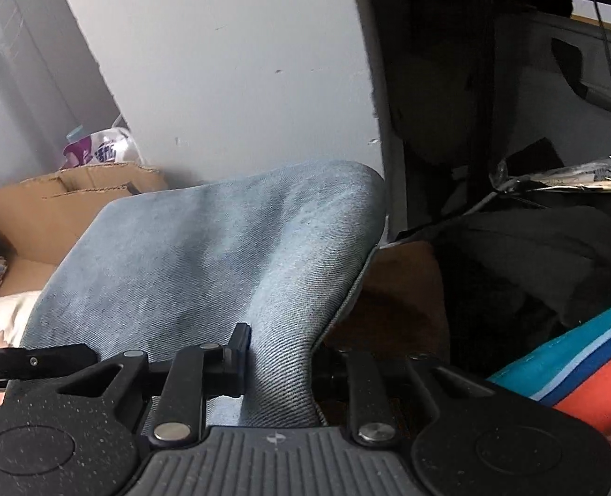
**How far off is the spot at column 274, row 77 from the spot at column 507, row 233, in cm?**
19.4

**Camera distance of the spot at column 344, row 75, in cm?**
22.3

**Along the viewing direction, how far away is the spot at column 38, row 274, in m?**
0.624

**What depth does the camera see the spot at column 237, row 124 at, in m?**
0.269

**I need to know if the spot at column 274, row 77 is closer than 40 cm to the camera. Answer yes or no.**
yes

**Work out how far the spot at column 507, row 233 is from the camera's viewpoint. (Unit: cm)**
19.6

